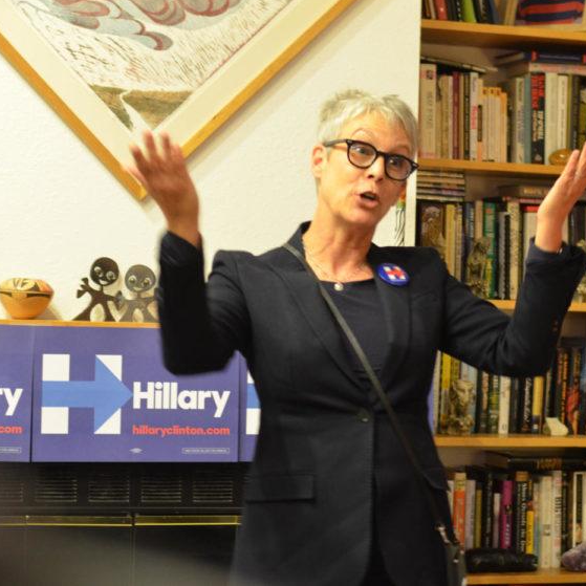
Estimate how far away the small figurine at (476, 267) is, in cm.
387.5
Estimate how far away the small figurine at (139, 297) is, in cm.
310.5
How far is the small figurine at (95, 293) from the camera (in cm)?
309.2
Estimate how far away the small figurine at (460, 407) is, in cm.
376.8
